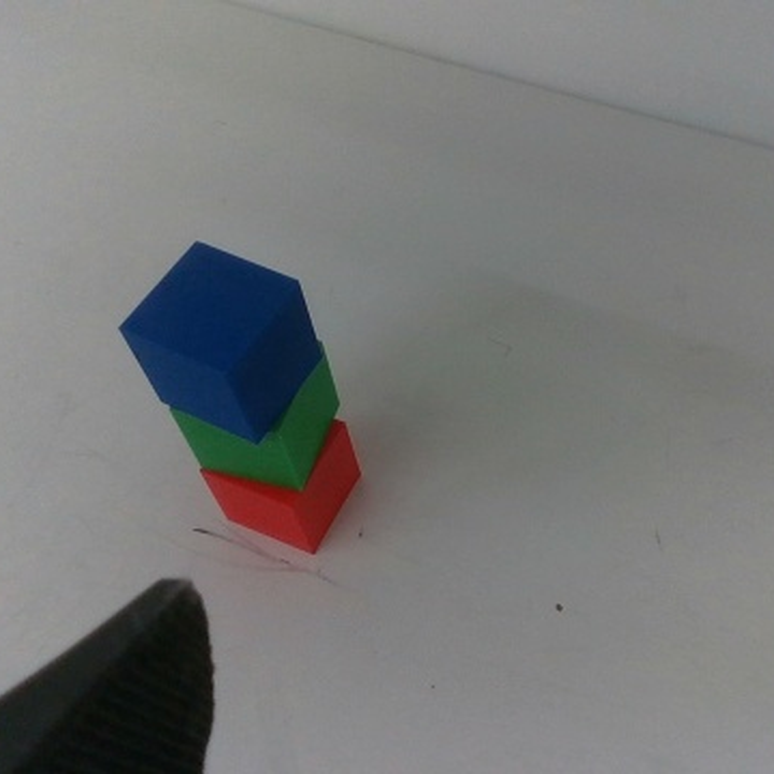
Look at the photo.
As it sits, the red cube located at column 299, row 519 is 2in tall.
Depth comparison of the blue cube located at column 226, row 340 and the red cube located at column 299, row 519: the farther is the red cube.
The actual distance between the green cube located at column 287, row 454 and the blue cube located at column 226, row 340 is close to 3in.
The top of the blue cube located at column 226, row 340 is 6in above the table.
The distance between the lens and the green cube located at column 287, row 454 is 16in.
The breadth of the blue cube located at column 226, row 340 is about 3in.
